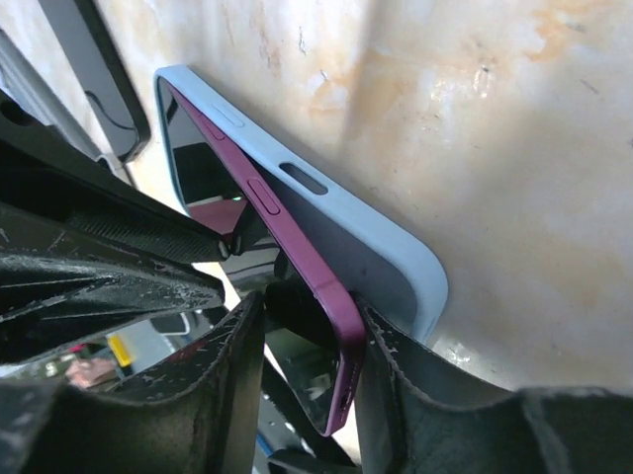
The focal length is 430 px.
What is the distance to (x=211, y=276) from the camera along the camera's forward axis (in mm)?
148

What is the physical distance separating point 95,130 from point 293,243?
286mm

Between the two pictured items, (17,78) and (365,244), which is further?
(17,78)

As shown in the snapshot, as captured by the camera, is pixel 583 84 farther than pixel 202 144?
No

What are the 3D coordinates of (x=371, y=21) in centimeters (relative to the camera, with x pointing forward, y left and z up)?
(10.2, -1.3, 5.2)

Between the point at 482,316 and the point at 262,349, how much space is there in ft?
0.221

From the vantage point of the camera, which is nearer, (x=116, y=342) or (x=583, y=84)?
(x=583, y=84)

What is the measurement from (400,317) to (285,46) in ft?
0.284

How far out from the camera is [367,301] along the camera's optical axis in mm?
127

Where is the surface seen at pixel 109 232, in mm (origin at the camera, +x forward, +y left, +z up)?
(153, 74, 2)

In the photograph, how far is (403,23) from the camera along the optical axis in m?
0.096

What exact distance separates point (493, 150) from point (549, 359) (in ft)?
0.172

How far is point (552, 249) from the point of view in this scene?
9.0 cm

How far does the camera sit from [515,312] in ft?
0.340

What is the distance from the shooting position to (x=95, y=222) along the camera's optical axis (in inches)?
5.88

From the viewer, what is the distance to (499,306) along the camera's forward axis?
0.107 metres

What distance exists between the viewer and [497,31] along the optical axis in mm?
81

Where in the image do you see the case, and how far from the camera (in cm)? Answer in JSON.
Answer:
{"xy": [377, 242], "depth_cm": 11.1}
